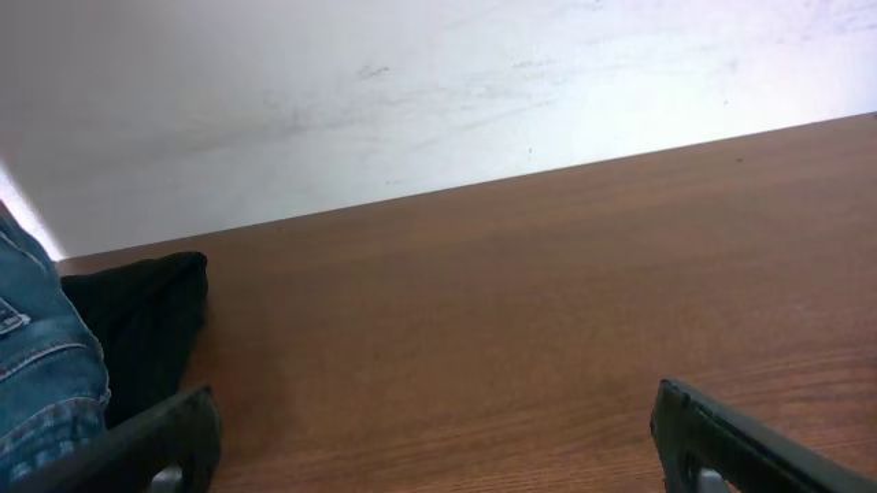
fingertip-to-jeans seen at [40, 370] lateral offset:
Left 22 cm
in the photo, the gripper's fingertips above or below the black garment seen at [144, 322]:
Below
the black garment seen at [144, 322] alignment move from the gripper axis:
Left 24 cm, down 14 cm
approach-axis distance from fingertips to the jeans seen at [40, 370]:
12 cm
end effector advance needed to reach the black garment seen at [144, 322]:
23 cm
